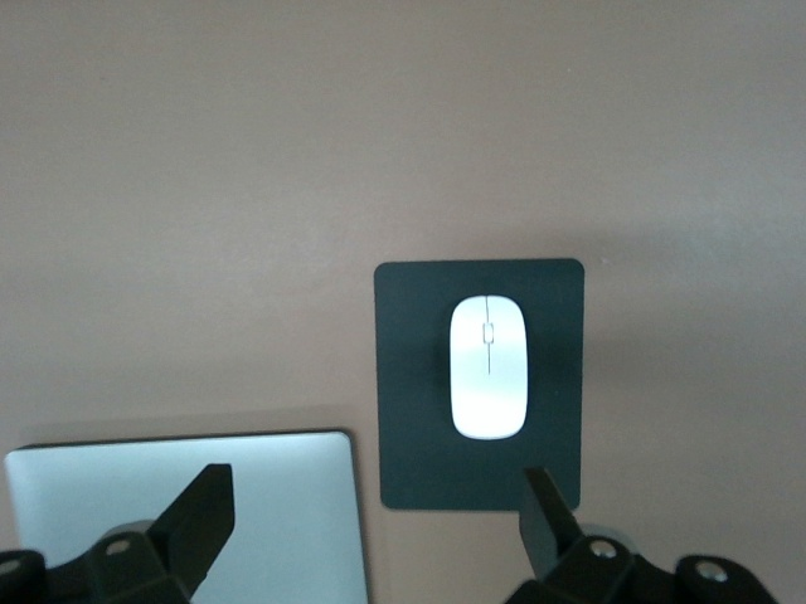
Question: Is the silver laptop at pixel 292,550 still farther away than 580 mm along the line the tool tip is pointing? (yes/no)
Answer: no

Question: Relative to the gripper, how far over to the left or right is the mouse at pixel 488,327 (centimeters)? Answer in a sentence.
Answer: The lateral offset of the mouse at pixel 488,327 from the gripper fingertips is 7.1 cm to the right.

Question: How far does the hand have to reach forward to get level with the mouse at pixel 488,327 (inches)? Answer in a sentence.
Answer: Looking down the gripper's axis, the fingertips are behind the mouse at pixel 488,327 by 8.3 in.

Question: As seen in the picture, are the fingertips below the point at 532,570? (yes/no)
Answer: No.

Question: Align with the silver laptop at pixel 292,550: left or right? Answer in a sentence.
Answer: Relative to the end effector, the silver laptop at pixel 292,550 falls on the left.

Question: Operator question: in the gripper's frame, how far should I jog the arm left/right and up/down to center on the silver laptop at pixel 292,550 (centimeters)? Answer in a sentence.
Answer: The sideways and vertical offset from the gripper's axis to the silver laptop at pixel 292,550 is 8.8 cm to the left and 16.7 cm down.

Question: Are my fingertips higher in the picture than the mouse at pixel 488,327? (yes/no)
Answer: No.

